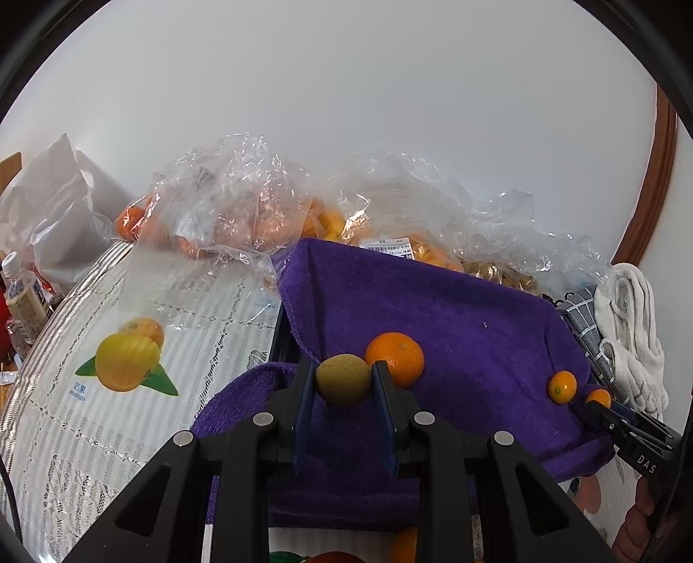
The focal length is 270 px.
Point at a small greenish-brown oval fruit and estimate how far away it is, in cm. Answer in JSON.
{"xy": [344, 379], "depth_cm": 10.8}
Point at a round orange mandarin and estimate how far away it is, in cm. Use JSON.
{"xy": [400, 354], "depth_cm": 16.3}
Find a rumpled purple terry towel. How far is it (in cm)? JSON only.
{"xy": [455, 312], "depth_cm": 25.9}
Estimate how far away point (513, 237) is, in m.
0.296
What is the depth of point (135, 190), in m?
0.310
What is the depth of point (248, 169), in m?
0.228
